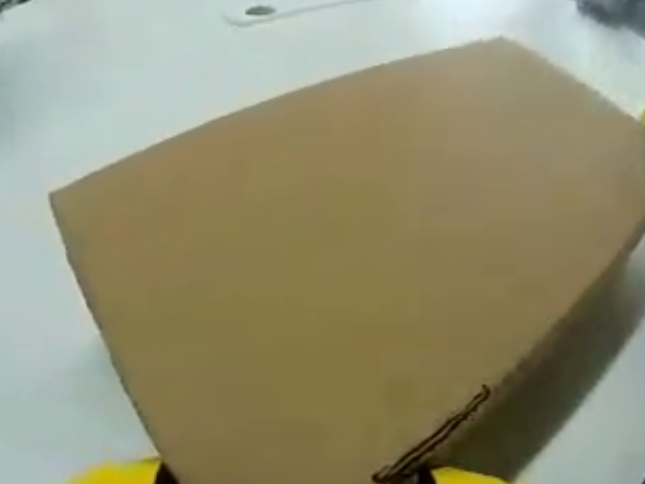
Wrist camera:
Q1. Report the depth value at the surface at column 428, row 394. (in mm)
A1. 107 mm

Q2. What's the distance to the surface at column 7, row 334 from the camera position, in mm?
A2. 212 mm

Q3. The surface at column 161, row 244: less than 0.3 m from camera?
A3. Yes

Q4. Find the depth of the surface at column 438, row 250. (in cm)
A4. 13.9 cm

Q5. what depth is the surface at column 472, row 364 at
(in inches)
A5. 4.5 in

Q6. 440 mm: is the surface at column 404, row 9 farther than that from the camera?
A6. Yes

